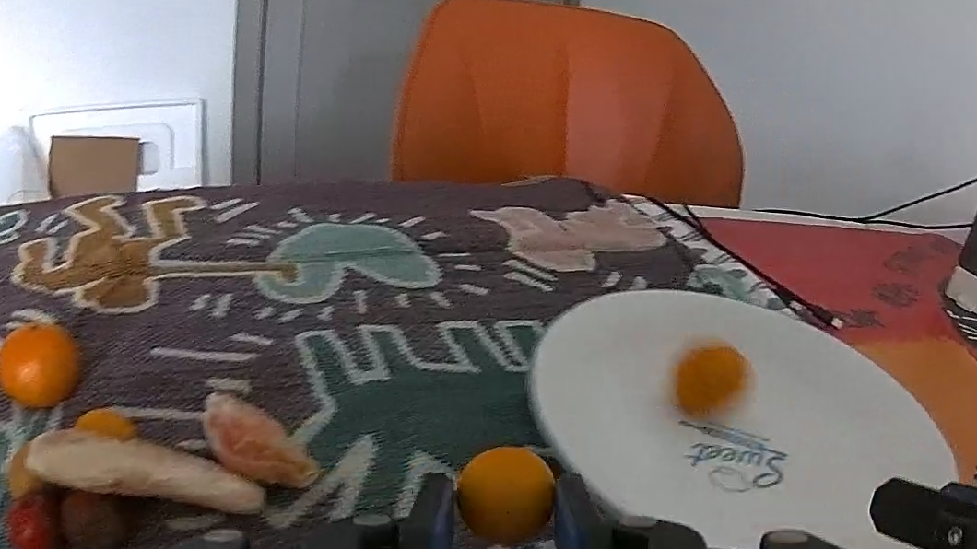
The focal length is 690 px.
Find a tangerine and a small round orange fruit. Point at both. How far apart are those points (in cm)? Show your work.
Tangerine: at (37, 364), depth ≈ 25.3 cm
Small round orange fruit: at (504, 495), depth ≈ 13.2 cm
Offset across the image ≈ 21.0 cm
Depth offset = 25.3 - 13.2 = 12.1 cm
Straight-line distance = √(offset across the image² + depth offset²) = √(21.0² + 12.1²) = 24.2 cm
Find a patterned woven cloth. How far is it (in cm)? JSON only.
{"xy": [368, 376], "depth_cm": 32.2}
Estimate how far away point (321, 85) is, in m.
1.590
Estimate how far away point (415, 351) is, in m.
0.349
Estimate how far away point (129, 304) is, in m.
0.343
